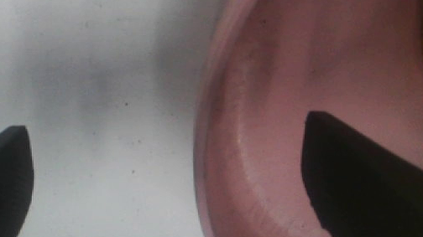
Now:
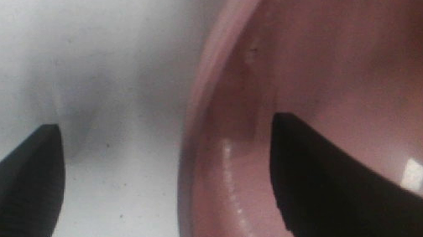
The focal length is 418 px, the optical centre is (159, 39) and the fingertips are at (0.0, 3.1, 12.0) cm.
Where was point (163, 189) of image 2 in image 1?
[173, 148]
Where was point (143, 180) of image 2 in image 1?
[156, 138]
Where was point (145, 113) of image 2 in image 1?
[161, 77]
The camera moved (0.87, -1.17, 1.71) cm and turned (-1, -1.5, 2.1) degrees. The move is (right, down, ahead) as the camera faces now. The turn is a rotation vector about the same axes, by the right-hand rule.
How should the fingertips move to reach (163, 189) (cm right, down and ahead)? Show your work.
Match in image 1: (173, 148)
Lens distortion: small
Corrected for the turn = (173, 148) rotated by (1, 1.5, -2.1) degrees = (188, 140)
Shift in y = 140 - 189 = -49 px
Pixels from centre = 140 - 39 = 101 px
Depth = (focal length × move down - pixels from centre × move ahead) / shift = (418 × (-1.17) - 101 × 1.71) / (-49) = (-489.06 - 172.71) / (-49) = -661.77 / (-49) = 13.5 cm
Right of the camera = (x - centre x) × depth / focal length = (163 - 159) × 13.5 / 418 = 0.1 cm
Down from the camera = (y - centre y) × depth / focal length = (189 - 39) × 13.5 / 418 = 4.8 cm
Offset = (right, down, depth) - fingertips = (0.1, 4.8, 13.5) - (0.0, 3.1, 12.0) = (0.1, 1.7, 1.5) cm
Would closing now pinch that exact spot? no
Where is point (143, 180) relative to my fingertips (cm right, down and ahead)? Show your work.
Match in image 1: (156, 138)
Lens distortion: small
Corrected for the turn = (156, 138) rotated by (1, 1.5, -2.1) degrees = (170, 130)
Shift in y = 130 - 180 = -50 px
Pixels from centre = 130 - 39 = 91 px
Depth = (focal length × move down - pixels from centre × move ahead) / shift = (418 × (-1.17) - 91 × 1.71) / (-50) = (-489.06 - 155.61) / (-50) = -644.67 / (-50) = 12.9 cm
Right of the camera = (x - centre x) × depth / focal length = (143 - 159) × 12.9 / 418 = -0.5 cm
Down from the camera = (y - centre y) × depth / focal length = (180 - 39) × 12.9 / 418 = 4.4 cm
Offset = (right, down, depth) - fingertips = (-0.5, 4.4, 12.9) - (0.0, 3.1, 12.0) = (-0.5, 1.3, 0.9) cm
Would closing now pinch that exact spot? maybe
